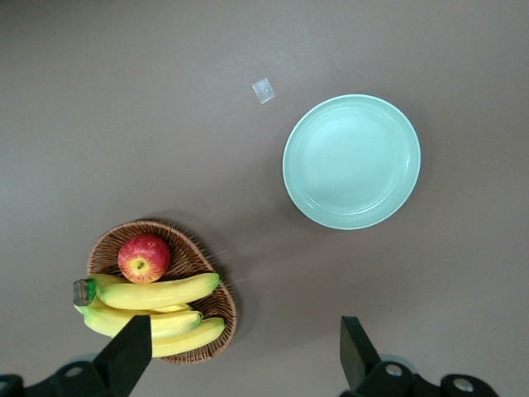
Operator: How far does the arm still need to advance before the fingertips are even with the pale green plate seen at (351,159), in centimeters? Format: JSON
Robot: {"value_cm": 32.3}
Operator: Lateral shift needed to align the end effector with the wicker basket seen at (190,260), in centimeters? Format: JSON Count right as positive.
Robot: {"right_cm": -11.6}
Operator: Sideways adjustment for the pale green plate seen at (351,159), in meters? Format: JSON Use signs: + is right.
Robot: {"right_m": 0.136}
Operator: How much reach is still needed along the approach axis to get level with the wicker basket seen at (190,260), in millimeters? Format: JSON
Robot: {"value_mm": 358}
